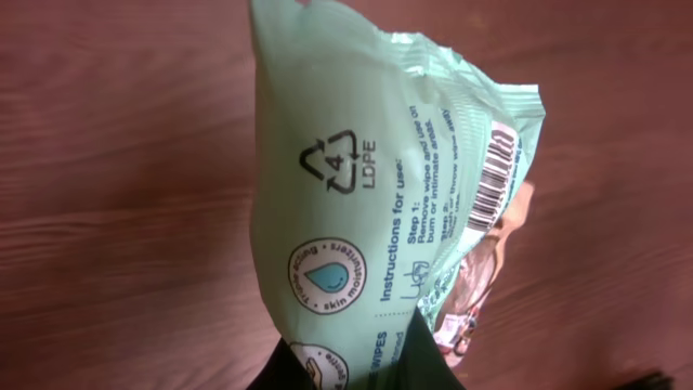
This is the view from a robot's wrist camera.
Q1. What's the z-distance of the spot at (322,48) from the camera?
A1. 75 millimetres

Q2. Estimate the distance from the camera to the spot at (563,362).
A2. 480 millimetres

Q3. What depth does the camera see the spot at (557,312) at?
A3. 464 millimetres

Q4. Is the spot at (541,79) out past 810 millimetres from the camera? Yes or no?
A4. no

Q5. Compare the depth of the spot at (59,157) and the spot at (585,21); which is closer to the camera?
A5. the spot at (59,157)

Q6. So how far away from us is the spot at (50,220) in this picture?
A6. 279 millimetres

